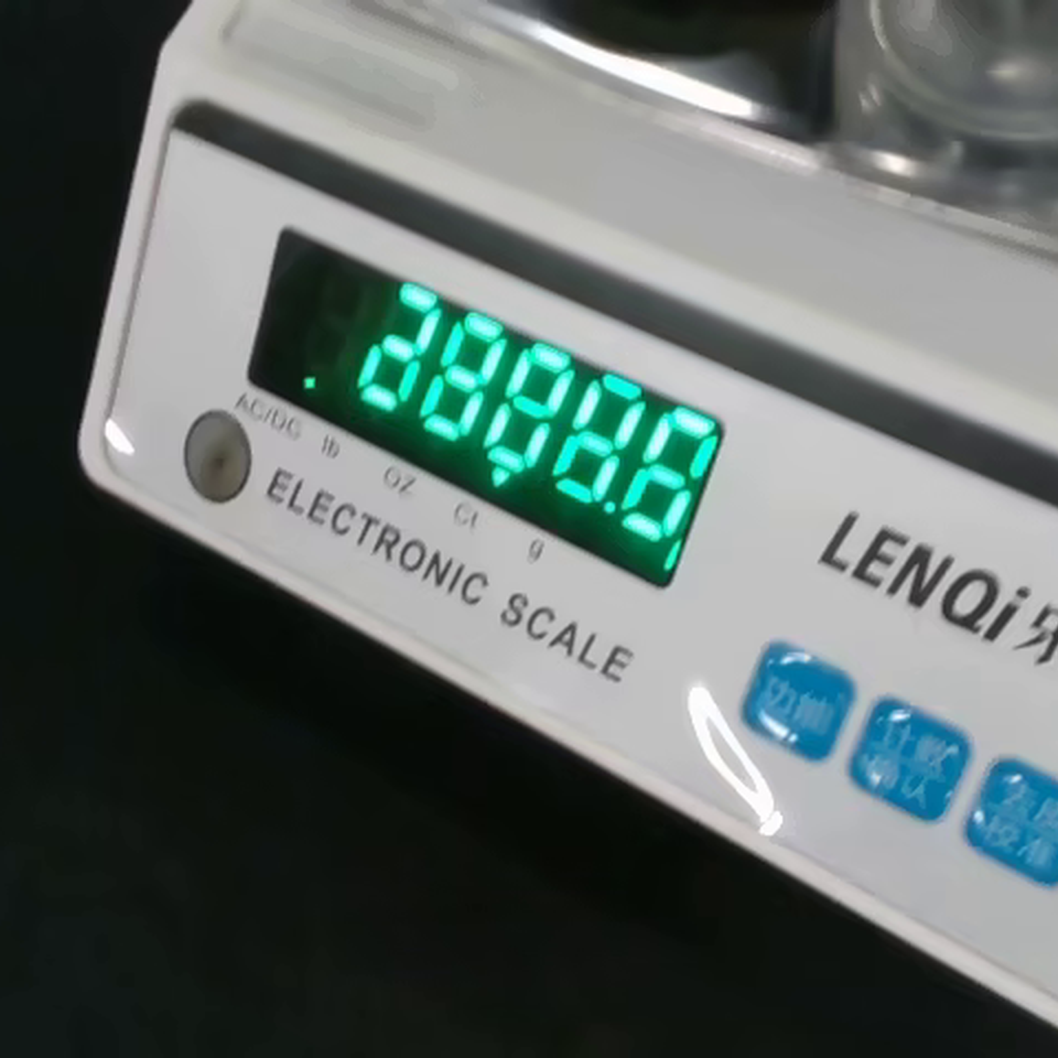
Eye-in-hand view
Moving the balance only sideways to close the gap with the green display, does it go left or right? Left
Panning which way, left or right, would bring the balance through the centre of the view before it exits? Right
